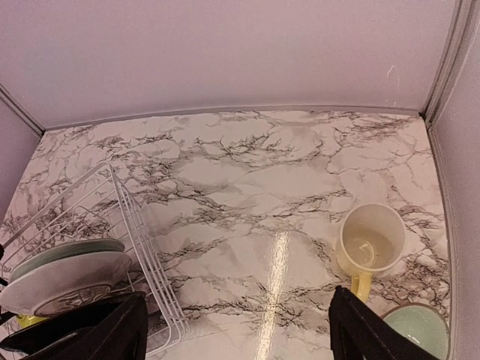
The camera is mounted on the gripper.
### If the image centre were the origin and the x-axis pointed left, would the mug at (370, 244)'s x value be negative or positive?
Negative.

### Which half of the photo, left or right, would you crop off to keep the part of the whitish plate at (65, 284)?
Right.

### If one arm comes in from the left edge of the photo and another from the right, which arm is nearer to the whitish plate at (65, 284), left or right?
Left.

